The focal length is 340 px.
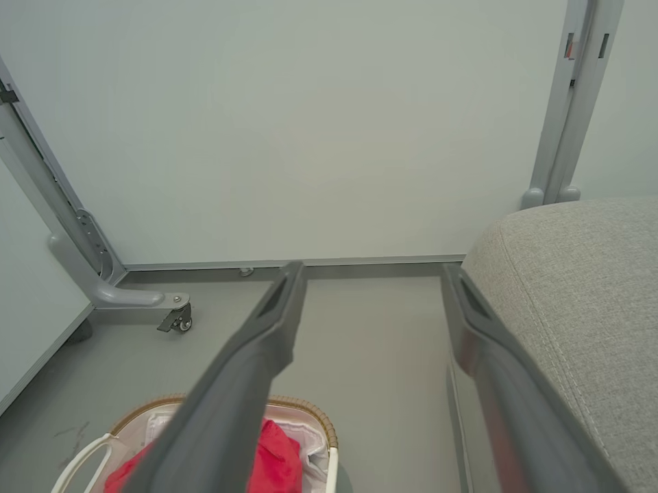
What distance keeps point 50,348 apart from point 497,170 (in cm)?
91.6

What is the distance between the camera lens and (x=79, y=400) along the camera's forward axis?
661 millimetres

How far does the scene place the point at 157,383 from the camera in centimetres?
66.9

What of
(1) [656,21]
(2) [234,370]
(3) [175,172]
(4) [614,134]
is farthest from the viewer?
(3) [175,172]

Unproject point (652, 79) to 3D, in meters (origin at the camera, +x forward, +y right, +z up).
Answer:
(0.483, 0.530, 0.276)

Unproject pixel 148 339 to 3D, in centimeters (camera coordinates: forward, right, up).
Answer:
(76.7, -39.4, -20.4)

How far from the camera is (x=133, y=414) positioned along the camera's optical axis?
0.449 metres

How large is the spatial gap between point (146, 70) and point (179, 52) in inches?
2.86

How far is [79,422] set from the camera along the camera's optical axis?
62.3cm

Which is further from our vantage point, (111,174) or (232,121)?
(111,174)

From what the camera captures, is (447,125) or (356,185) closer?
(447,125)

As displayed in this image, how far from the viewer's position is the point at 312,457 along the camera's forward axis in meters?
0.406

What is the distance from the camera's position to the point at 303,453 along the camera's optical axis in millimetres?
406

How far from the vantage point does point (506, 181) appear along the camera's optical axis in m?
0.623

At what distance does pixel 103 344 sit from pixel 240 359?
0.867 meters

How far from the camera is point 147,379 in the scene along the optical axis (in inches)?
26.69

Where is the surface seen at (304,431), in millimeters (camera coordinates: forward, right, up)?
(421, -30, -231)

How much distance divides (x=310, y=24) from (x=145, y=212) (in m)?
0.529

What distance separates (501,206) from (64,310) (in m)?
0.900

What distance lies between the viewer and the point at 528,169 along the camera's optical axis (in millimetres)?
603

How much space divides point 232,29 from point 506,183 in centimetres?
55.3

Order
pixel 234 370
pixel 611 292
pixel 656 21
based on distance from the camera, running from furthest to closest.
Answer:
pixel 656 21 > pixel 611 292 > pixel 234 370
